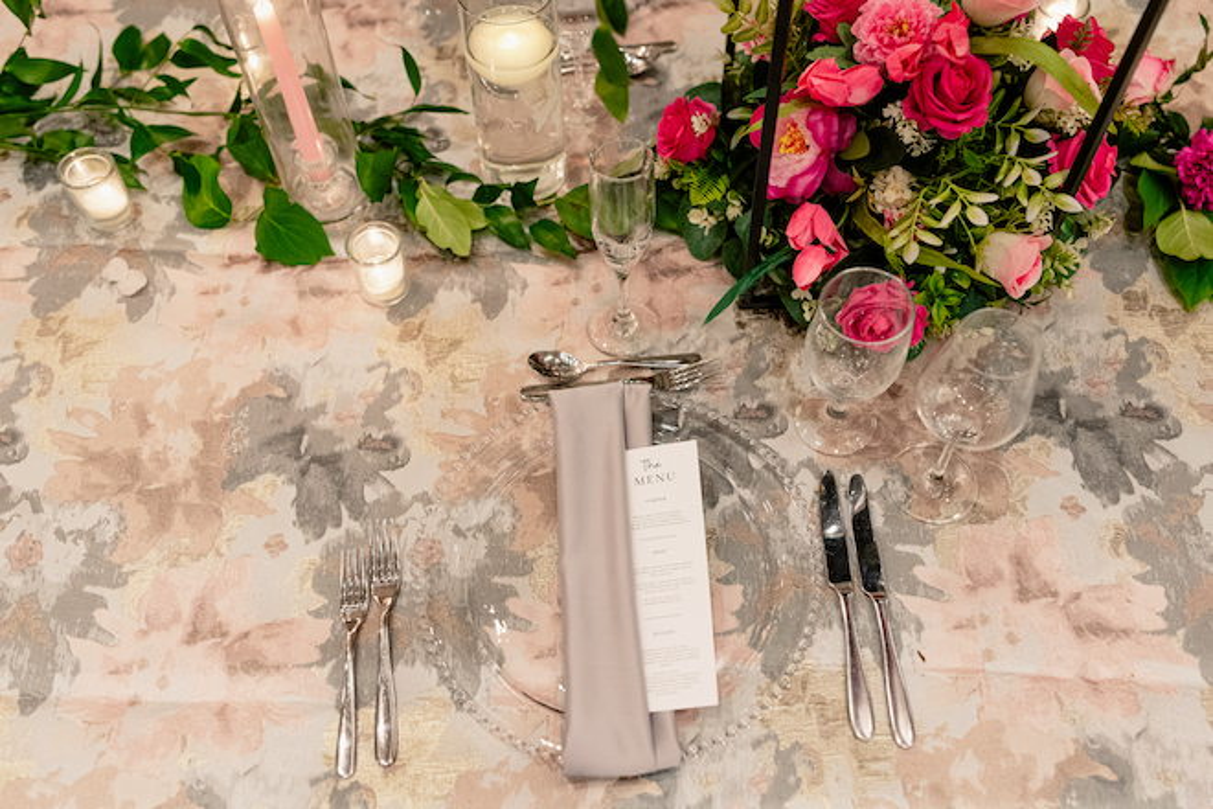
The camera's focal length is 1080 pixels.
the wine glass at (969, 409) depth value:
33.9 inches
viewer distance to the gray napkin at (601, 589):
33.6 inches
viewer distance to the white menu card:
34.1 inches
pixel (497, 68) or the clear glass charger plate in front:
the clear glass charger plate
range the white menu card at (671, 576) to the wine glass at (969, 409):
10.7 inches
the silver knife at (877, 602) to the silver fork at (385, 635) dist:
15.7 inches
